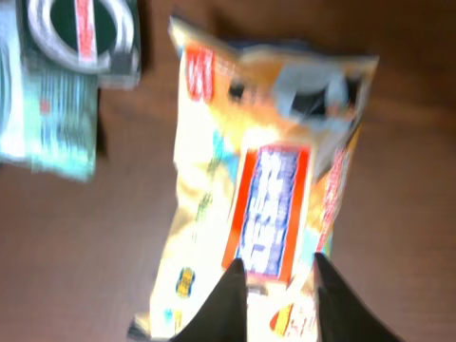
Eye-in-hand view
If I add a logo on one half, which half makes it overlap the teal packet at pixel <38, 136>, left or right?
Answer:
left
A hand reaching in from which edge of the photo is more likely to knock the teal packet at pixel <38, 136>, left or right?
Answer:
left
